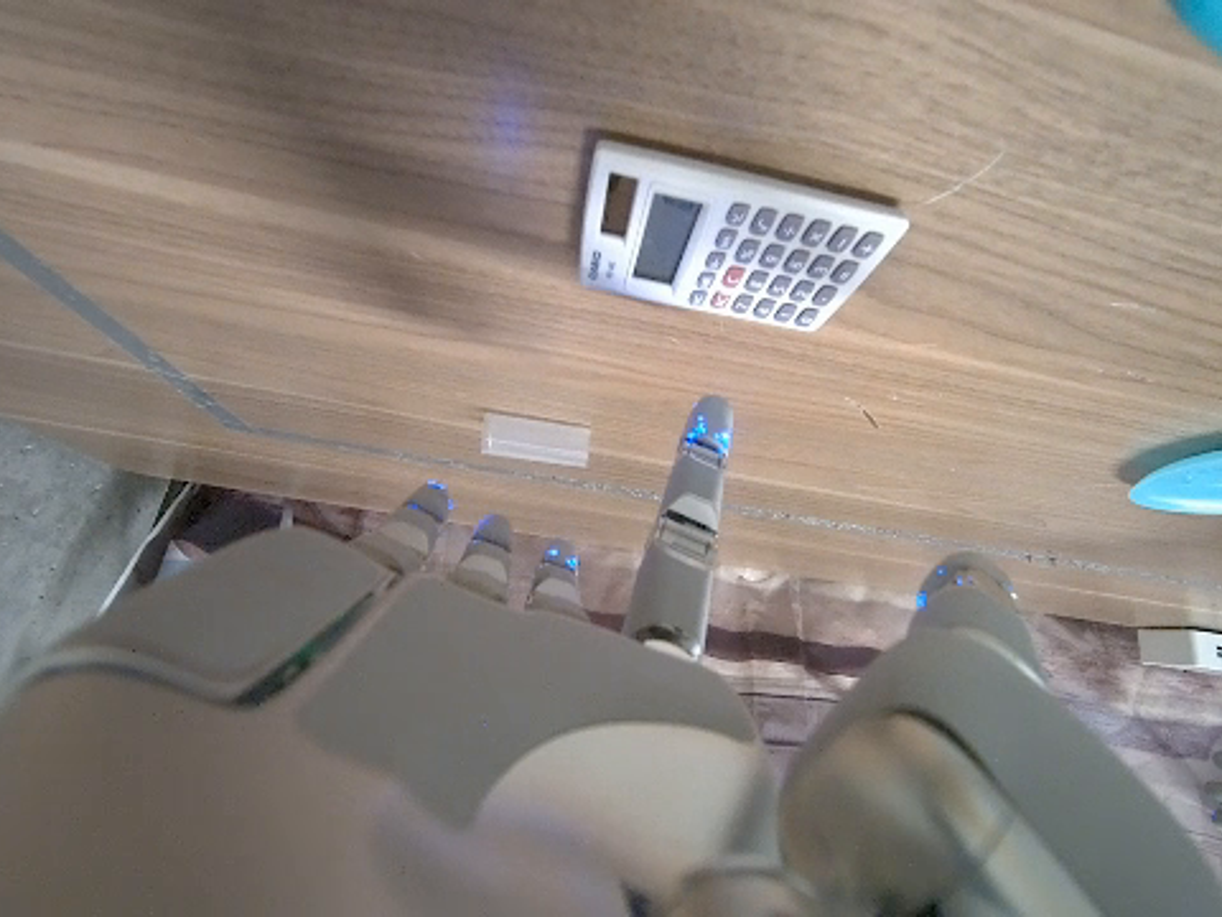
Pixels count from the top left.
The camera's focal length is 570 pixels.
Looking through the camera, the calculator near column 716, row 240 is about 16.1 centimeters away.
